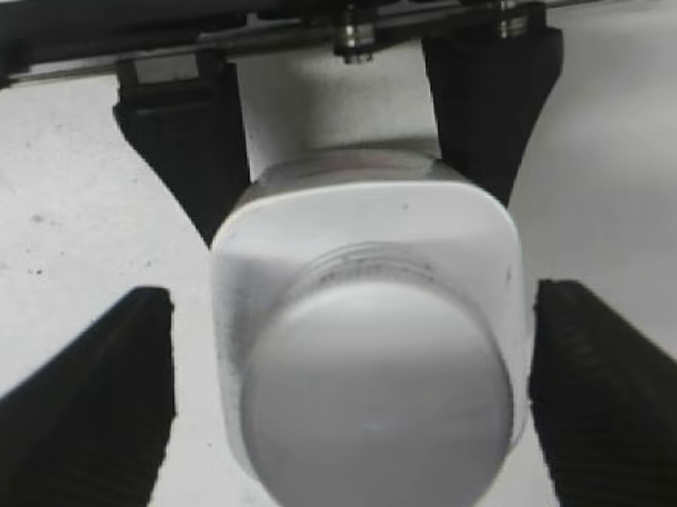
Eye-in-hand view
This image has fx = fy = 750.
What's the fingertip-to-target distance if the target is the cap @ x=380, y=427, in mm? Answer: 21 millimeters
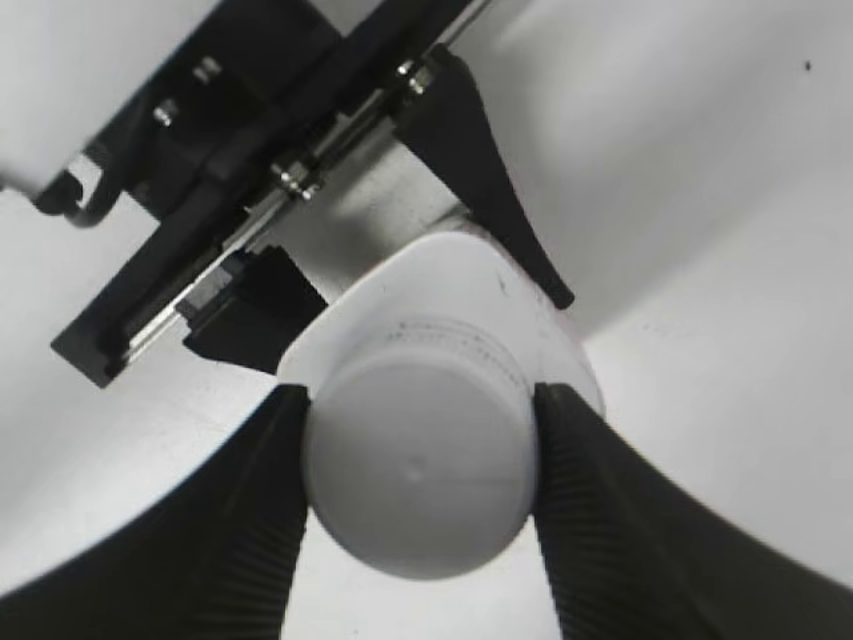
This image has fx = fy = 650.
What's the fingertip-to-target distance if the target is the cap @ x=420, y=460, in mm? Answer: 26 millimeters
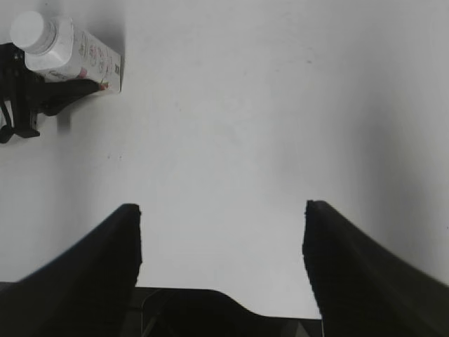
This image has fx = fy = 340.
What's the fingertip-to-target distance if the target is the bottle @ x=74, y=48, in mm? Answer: 299 millimeters
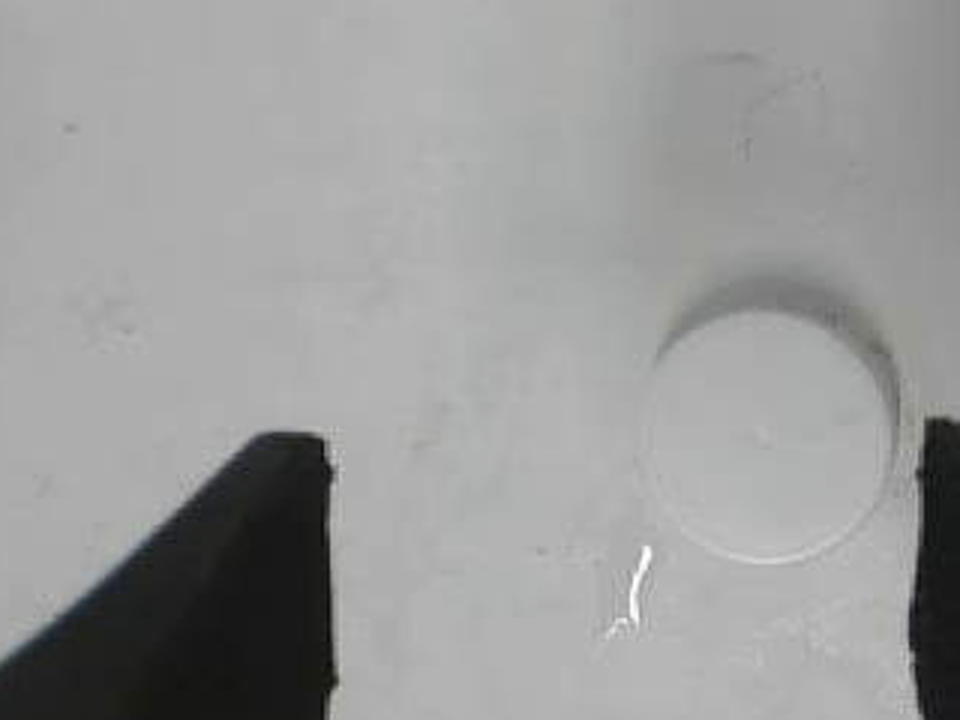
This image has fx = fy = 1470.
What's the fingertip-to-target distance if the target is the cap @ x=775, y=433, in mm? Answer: 105 millimeters
